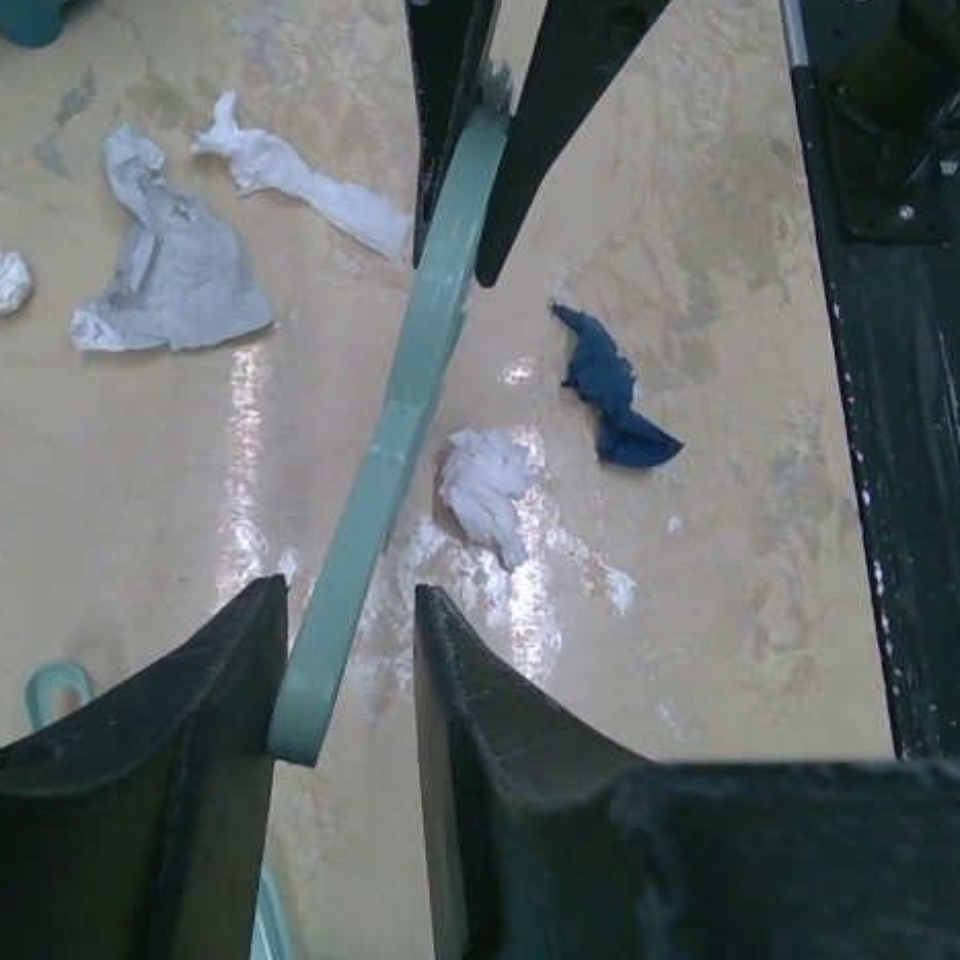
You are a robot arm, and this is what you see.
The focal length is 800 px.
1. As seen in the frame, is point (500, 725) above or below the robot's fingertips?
below
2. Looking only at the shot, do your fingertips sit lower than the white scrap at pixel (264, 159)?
yes
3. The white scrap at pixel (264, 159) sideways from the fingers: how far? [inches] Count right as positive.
-2.4
